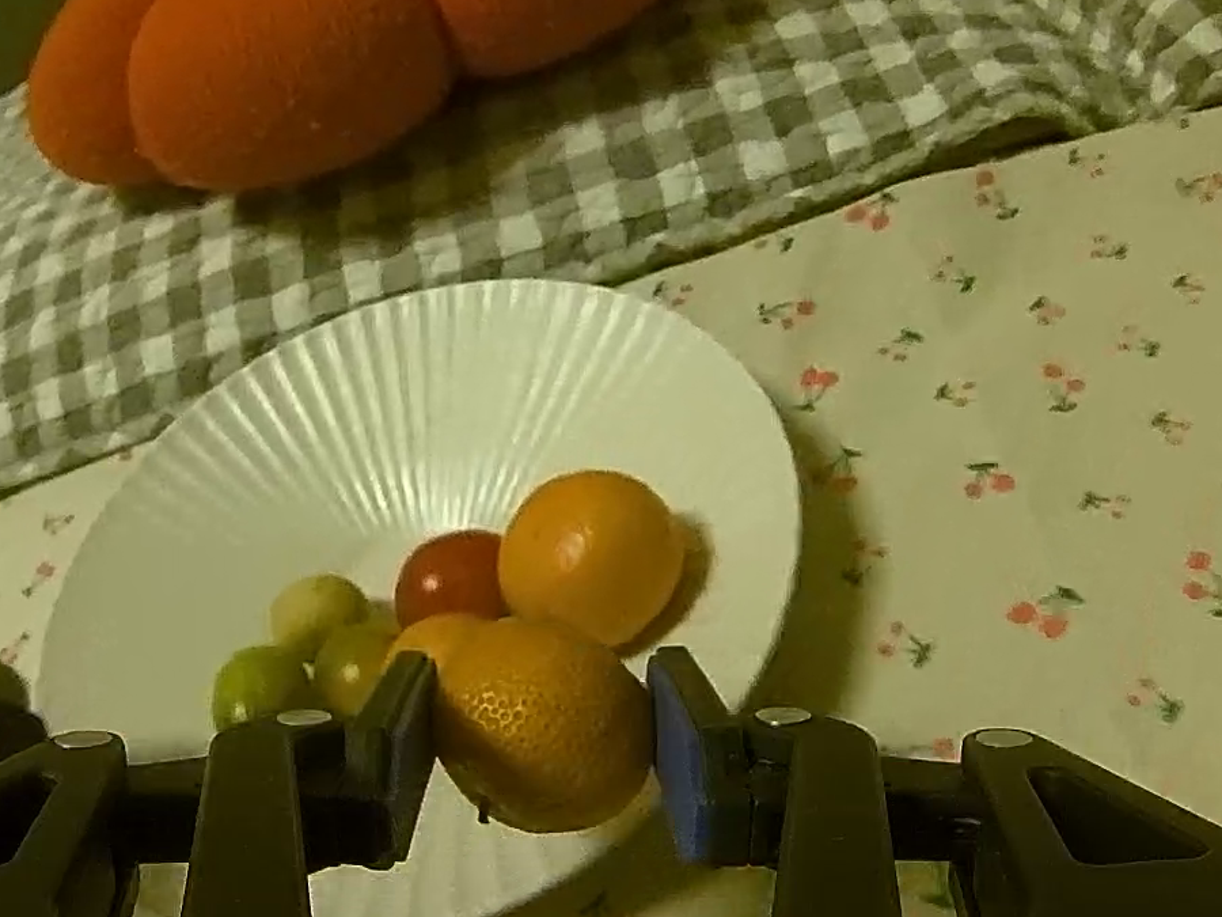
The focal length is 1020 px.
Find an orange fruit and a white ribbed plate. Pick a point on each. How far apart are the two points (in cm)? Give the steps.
Orange fruit: pixel (591, 554), depth ≈ 22.0 cm
White ribbed plate: pixel (409, 419), depth ≈ 31.4 cm
Gap in the image plane ≈ 6.1 cm
Depth gap = 31.4 - 22.0 = 9.4 cm
Distance = √(gap in the image plane² + depth gap²) = √(6.1² + 9.4²) = 11.2 cm
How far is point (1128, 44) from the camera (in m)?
0.342
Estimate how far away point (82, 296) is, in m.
0.404
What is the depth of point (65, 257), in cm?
42.0
